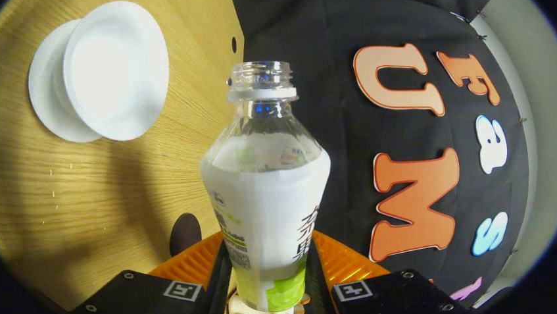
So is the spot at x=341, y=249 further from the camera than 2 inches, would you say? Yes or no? yes
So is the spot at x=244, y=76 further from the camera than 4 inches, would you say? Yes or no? no
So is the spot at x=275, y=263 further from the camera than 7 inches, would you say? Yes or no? no
